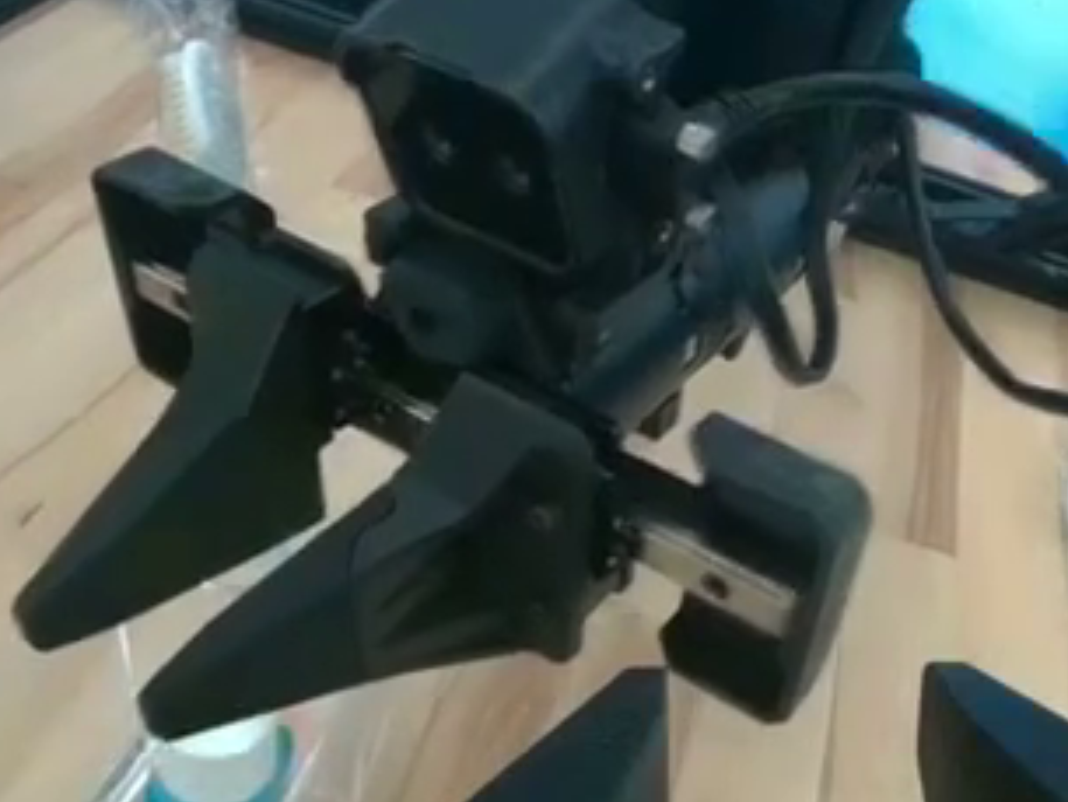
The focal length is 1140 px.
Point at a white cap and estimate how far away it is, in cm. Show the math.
Location: (211, 768)
Edges: (164, 784), (278, 752)
Span in pixels = √((278 - 164)² + (784 - 752)²) = 118 px
Real span ≈ 2.2 cm
Distance from the camera = focal length · real span / span in pixels = 1140 · 2.2 / 118 = 21.3 cm
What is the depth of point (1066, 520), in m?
0.485
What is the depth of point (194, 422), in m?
0.208
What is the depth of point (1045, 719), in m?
0.090
